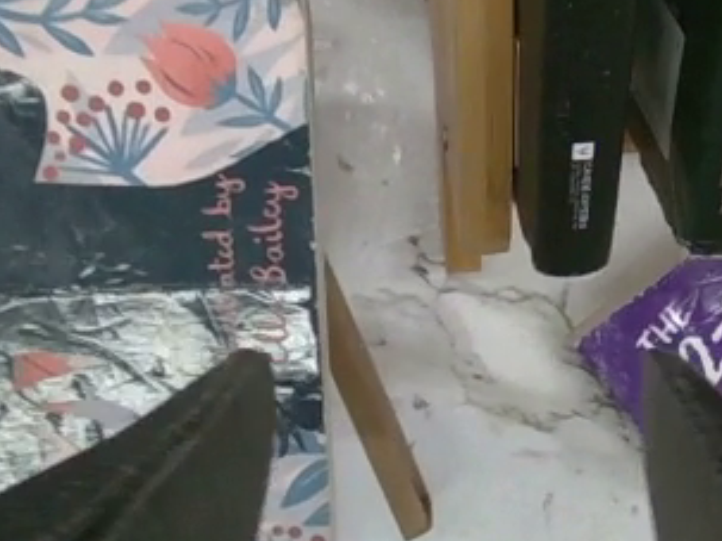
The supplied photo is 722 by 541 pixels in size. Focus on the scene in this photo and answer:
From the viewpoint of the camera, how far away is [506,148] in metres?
0.21

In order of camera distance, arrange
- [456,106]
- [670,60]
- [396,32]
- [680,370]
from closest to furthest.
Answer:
[680,370]
[670,60]
[456,106]
[396,32]

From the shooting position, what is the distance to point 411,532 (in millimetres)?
299

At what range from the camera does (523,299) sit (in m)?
0.34

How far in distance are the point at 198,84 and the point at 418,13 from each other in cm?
14.1

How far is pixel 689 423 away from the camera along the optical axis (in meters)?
0.11

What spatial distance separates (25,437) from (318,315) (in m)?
0.07

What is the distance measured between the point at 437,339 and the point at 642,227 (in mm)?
77

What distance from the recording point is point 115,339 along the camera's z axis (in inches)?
8.69

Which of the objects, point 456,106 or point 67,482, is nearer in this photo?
point 67,482

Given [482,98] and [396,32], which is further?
[396,32]

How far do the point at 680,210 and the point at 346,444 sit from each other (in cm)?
13.6

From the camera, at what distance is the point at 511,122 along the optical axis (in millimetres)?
201

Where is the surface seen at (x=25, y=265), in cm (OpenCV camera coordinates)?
(-6.7, -0.1, 22.0)

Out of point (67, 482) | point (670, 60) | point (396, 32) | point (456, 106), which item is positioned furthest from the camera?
point (396, 32)

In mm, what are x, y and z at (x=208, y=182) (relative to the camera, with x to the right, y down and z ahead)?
(-30, -18, 217)

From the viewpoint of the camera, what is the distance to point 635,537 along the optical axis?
338mm

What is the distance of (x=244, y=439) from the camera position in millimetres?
132

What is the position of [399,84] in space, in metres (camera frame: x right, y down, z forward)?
(0.013, -0.061, 0.337)

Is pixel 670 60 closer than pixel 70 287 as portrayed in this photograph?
Yes

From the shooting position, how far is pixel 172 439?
0.11 metres

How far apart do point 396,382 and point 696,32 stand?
0.629 ft

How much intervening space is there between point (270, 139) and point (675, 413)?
121 millimetres
